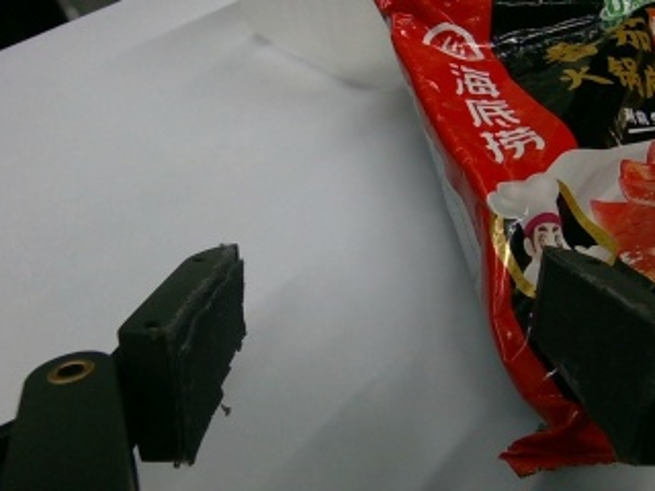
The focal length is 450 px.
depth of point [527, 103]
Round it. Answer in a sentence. Point [527, 103] is at a depth of 6 in.
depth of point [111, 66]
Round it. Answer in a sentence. Point [111, 66] is at a depth of 12 in.
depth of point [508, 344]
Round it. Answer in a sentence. Point [508, 344] is at a depth of 4 in.
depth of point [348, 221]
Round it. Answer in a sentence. Point [348, 221] is at a depth of 7 in.
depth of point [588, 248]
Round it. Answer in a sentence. Point [588, 248] is at a depth of 5 in.
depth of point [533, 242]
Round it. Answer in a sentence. Point [533, 242] is at a depth of 5 in.
